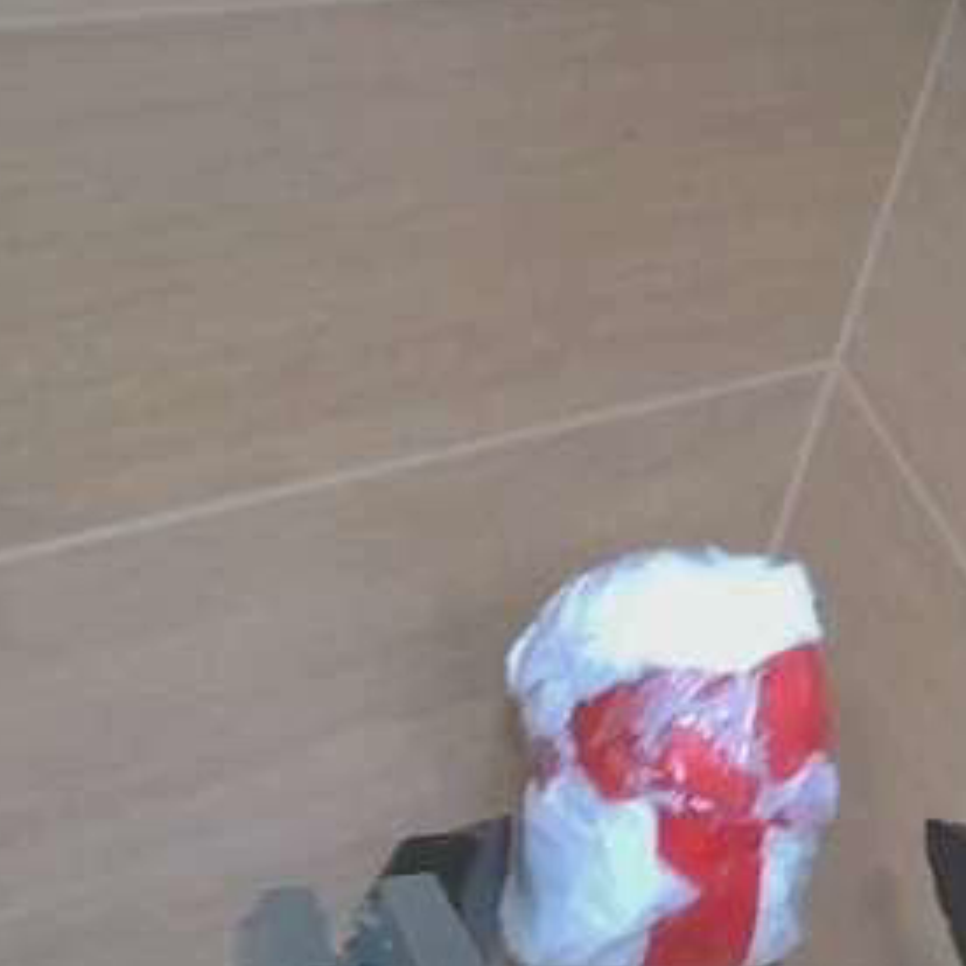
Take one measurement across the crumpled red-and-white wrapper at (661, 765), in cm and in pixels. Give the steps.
Physical size ≈ 4.5 cm
Opposite edges: (534, 762), (835, 770)
Apparent size = sqrt((835 - 534)^2 + (770 - 762)^2) = 301 px
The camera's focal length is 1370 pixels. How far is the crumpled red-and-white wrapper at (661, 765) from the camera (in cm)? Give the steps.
Depth = focal length * physical size / apparent size = 1370 * 4.5 / 301 = 20.5 cm
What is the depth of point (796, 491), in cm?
29.4
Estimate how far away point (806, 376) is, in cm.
31.3
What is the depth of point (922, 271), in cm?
34.4
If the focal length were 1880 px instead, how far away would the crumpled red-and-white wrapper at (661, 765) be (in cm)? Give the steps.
Depth = focal length * physical size / apparent size = 1880 * 4.5 / 301 = 28.1 cm
